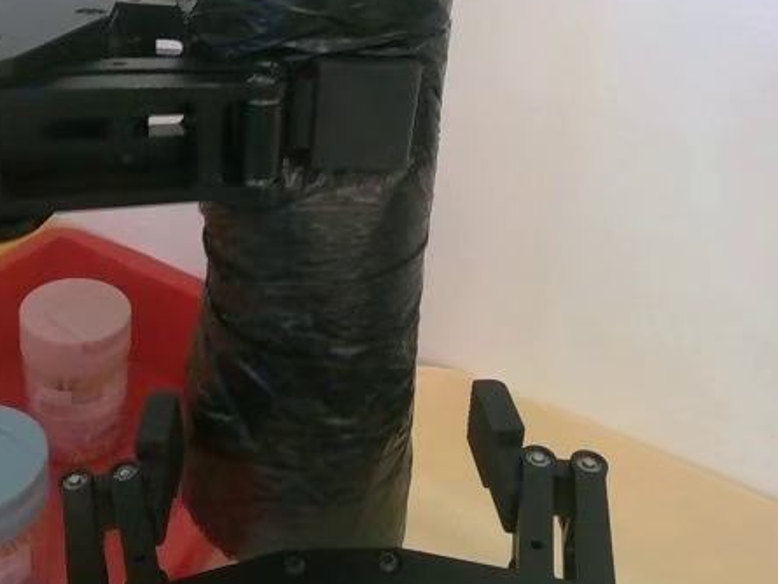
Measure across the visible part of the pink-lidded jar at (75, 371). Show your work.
Real size ≈ 4.5 cm
Opposite edges: (25, 371), (126, 371)
Size in the image = 126 − 25 = 101 px
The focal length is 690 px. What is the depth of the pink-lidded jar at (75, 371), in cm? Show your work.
Depth = focal length × real size ÷ size in the image = 690 × 4.5 ÷ 101 = 30.7 cm
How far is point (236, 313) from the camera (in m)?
0.128
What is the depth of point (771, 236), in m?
0.259
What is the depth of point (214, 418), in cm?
14.1
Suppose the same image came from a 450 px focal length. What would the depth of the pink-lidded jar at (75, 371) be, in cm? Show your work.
Depth = focal length × real size ÷ size in the image = 450 × 4.5 ÷ 101 = 20.0 cm
